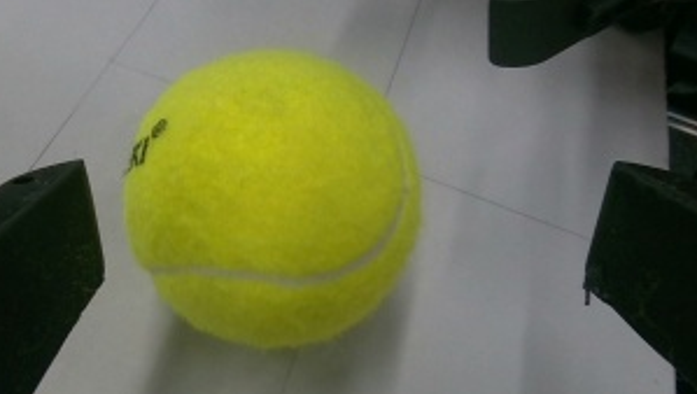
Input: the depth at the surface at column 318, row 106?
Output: approx. 9.4 cm
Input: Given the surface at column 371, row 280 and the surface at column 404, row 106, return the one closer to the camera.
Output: the surface at column 371, row 280
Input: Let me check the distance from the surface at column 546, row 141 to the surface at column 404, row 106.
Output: approx. 5.5 cm
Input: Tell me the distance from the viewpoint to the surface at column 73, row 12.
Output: approx. 17.7 cm
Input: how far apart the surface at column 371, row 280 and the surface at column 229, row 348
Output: approx. 5.2 cm
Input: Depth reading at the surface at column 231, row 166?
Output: approx. 8.7 cm
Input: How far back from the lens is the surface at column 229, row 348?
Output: approx. 13.1 cm
